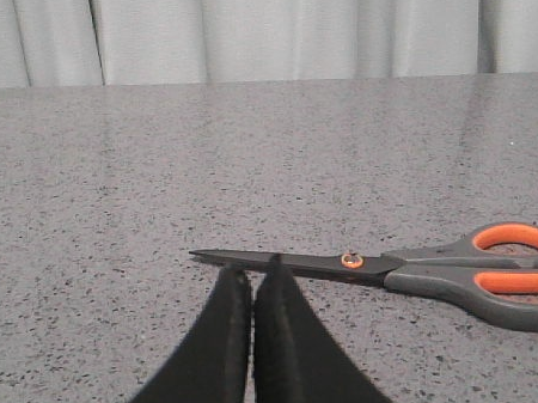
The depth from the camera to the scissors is 274 millimeters.
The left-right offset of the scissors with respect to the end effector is 98 millimeters to the right.
